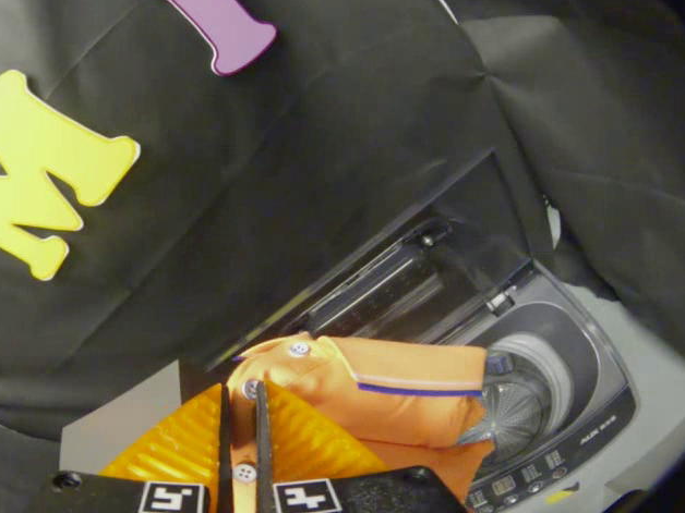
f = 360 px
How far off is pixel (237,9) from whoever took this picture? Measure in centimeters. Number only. 42.6
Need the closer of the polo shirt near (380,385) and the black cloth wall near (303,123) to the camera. polo shirt
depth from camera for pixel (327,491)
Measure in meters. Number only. 0.065
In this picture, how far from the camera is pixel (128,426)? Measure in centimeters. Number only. 34.4
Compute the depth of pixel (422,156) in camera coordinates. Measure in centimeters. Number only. 76.1
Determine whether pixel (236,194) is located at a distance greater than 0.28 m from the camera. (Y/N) Y
